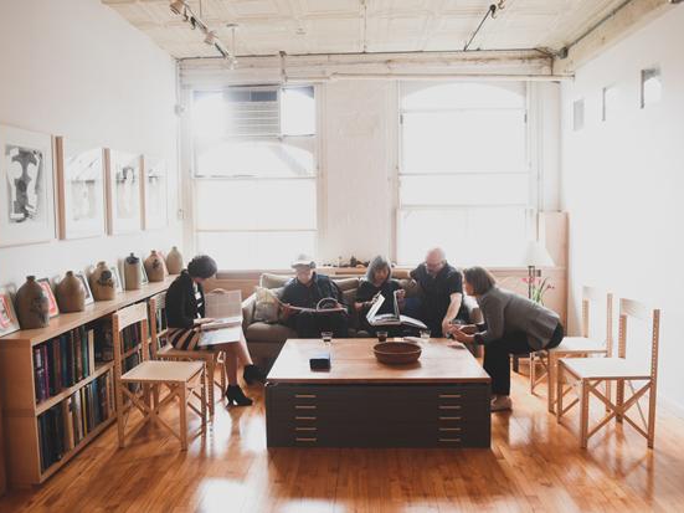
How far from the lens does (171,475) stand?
11.2 feet

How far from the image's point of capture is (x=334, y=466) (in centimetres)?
351

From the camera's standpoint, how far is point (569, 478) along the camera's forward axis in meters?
3.33

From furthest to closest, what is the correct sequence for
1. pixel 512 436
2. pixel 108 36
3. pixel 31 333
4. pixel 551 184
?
pixel 551 184, pixel 108 36, pixel 512 436, pixel 31 333

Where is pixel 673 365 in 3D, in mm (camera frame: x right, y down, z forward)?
(2745, 905, 4438)

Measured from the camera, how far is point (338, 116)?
679 cm

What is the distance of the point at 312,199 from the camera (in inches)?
273

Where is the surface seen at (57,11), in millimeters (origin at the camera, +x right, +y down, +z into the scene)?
(-2186, -1881, 4058)

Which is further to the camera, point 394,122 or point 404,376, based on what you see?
point 394,122

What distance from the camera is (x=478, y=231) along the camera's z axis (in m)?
6.92

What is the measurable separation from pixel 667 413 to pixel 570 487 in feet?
5.85

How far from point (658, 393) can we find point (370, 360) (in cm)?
266

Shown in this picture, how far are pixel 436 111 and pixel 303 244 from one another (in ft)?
7.97

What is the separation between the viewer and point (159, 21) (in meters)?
5.28

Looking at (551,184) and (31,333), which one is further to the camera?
(551,184)

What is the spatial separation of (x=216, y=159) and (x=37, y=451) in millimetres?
4480

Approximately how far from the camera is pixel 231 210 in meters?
6.96

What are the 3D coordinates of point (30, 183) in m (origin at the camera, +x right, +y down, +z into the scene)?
(-2.17, -0.51, 3.67)

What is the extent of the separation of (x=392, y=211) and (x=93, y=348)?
4.07 m

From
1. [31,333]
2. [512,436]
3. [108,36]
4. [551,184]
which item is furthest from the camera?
[551,184]

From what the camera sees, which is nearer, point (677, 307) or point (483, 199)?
point (677, 307)

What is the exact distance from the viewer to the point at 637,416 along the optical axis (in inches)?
169

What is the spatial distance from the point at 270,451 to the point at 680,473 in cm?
268
